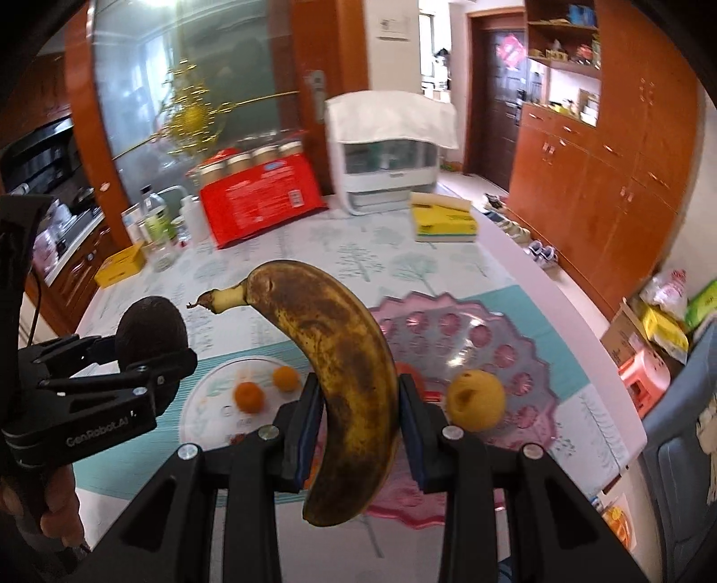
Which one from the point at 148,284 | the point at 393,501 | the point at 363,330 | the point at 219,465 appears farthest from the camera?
the point at 148,284

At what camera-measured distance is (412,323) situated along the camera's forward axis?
347 mm

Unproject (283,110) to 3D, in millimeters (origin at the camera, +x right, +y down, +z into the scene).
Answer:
(-208, -543, 586)

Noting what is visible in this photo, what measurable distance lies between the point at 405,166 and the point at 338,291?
0.576 metres

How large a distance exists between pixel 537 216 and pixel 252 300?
2231 millimetres

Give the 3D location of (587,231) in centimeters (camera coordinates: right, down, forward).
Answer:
(147.6, -49.9, 126.2)

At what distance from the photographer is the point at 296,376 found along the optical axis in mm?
328

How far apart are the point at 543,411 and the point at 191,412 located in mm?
440

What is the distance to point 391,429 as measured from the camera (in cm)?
9.8

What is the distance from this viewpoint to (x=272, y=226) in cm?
63.9

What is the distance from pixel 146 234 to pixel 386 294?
0.700 meters

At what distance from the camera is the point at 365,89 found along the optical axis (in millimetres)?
550

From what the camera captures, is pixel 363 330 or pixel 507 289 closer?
pixel 363 330

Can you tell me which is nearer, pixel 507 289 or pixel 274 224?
pixel 507 289

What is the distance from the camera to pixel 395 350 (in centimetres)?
34.3

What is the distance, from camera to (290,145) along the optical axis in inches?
22.24

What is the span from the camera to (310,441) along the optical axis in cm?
8.2

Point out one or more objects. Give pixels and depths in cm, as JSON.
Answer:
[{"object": "browned banana", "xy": [344, 371], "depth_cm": 10.0}]
